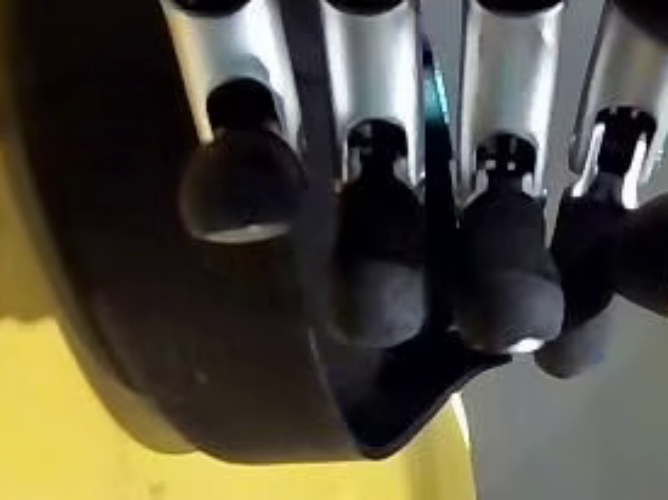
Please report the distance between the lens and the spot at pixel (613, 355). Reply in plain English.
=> 789 millimetres, roughly.
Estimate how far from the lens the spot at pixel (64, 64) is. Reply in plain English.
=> It's 205 millimetres away.
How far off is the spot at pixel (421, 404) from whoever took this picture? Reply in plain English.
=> Approximately 239 millimetres.
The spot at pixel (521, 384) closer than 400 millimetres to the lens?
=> no
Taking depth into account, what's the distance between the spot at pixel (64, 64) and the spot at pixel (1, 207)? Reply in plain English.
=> I'd say 39 millimetres.
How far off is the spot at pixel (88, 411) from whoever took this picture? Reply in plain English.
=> That's 210 millimetres.
